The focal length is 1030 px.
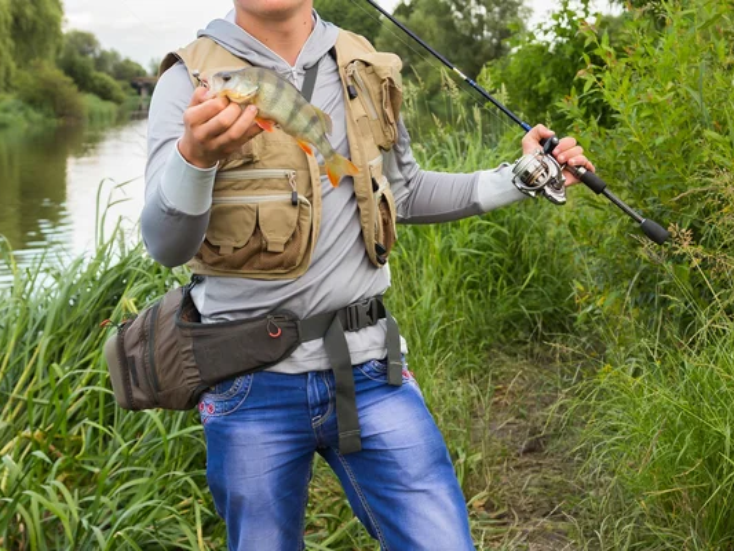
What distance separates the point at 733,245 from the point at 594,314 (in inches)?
49.3

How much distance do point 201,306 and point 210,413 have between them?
0.80 feet

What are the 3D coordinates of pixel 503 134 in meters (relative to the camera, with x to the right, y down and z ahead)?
(0.86, -0.89, 6.48)

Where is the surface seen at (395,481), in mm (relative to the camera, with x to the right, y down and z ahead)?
(63, 447, 2242)

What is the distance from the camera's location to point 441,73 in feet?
17.8

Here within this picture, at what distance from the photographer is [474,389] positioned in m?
4.46

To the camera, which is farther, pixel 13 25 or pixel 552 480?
pixel 13 25

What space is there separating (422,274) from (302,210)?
2.97 metres

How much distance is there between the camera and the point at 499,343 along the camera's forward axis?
517 centimetres

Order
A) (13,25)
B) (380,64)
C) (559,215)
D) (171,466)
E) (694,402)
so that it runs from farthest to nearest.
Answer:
(13,25)
(559,215)
(171,466)
(694,402)
(380,64)

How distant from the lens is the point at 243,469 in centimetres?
220

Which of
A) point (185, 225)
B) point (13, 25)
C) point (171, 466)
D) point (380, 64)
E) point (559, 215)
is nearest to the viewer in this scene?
point (185, 225)

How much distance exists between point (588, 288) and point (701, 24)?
1.19 m

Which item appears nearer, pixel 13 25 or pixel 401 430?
pixel 401 430

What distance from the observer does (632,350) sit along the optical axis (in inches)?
145

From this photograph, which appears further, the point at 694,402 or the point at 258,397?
the point at 694,402

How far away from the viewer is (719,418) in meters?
2.73

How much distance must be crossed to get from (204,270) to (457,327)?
276 centimetres

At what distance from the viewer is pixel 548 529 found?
3.52 meters

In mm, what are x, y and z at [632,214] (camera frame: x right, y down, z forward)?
(727, -168, 2815)

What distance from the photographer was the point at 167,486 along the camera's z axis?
353 centimetres

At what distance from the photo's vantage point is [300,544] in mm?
2383

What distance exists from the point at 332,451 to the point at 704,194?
1750 millimetres
